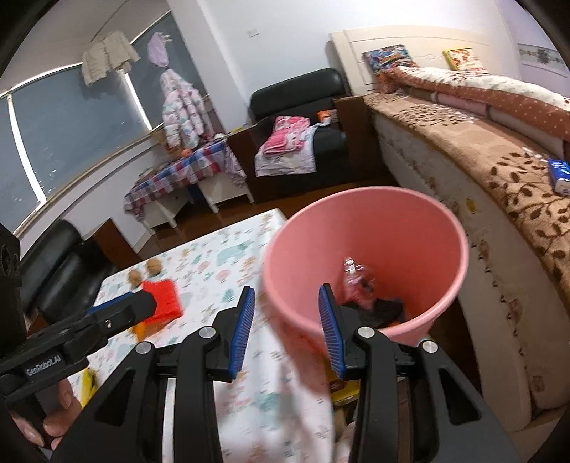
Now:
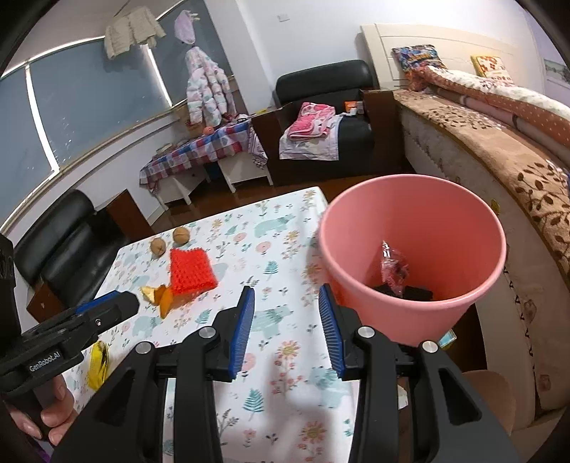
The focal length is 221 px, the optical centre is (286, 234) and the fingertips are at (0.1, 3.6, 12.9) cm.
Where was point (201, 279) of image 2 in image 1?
[169, 309]
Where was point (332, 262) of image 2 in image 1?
[271, 292]
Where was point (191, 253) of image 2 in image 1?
[161, 284]
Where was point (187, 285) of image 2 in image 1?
[158, 314]
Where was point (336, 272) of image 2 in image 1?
[274, 303]
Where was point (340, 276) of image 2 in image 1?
[277, 306]
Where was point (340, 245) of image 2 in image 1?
[296, 268]
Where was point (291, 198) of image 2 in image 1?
[251, 223]
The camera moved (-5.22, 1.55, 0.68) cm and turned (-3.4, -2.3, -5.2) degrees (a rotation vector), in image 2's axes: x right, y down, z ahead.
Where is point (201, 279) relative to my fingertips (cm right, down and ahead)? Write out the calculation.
Same point in image 1: (169, 309)
Lens distortion: too large to triangulate
Estimated depth ≈ 26.8 cm
Right of the camera ≈ -11.0 cm
Down from the camera ≈ 5.8 cm
Offset = (right, down, depth) − fingertips = (-11.0, 5.8, 26.8) − (0.1, 3.6, 12.9) = (-11.1, 2.2, 13.9) cm
Between the fingers? no
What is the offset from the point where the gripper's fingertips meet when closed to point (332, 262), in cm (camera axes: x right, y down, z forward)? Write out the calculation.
Same point in image 1: (271, 292)
Lens distortion: small
With the camera's turn undone = (271, 292) rotated by (3.4, 2.3, 5.2) degrees = (276, 277)
Parallax in x = 276 − 332 = -56 px
Pixels from centre = 276 − 286 = -10 px
Depth = (focal length × move right − pixels from centre × move ahead) ÷ parallax = (221 × (-5.22) − (-10) × 0.68) ÷ (-56) = (-1153.62 − (-6.8)) ÷ (-56) = -1146.82 ÷ (-56) = 20.5 cm
Right of the camera ≈ 4.4 cm
Down from the camera ≈ 2.6 cm
Offset = (right, down, depth) − fingertips = (4.4, 2.6, 20.5) − (0.1, 3.6, 12.9) = (4.3, -1.0, 7.6) cm
Between the fingers? no
